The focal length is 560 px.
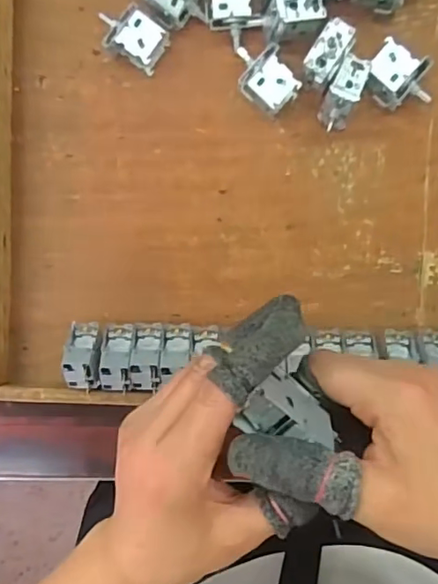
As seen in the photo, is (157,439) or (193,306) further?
(193,306)

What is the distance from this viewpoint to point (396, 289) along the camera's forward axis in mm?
467

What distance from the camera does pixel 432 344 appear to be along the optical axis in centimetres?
43.7

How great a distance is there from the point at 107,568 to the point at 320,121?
1.218 feet

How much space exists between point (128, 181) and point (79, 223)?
0.053m

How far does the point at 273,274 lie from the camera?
0.468m

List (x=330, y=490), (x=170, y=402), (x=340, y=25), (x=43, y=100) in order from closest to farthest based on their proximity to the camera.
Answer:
(x=330, y=490) < (x=170, y=402) < (x=340, y=25) < (x=43, y=100)

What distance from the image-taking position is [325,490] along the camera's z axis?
228mm

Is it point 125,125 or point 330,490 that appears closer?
point 330,490

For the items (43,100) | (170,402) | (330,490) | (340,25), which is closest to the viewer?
(330,490)

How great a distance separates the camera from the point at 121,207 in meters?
0.475

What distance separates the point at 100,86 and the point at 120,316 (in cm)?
19.0

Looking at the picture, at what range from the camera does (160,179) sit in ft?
1.557

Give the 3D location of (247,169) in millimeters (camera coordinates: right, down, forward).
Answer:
(23, -98, 473)

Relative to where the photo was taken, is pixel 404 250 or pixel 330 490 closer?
pixel 330 490

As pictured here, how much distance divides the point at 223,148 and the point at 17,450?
0.314 m

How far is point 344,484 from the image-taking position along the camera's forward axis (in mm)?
226

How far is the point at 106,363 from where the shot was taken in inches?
16.42

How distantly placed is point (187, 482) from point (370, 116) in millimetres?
355

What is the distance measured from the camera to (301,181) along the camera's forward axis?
47.3cm

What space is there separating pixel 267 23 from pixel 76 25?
0.513ft

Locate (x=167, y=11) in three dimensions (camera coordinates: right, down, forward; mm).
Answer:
(-40, -214, 457)

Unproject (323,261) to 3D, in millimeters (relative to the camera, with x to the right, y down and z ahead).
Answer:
(86, -24, 468)
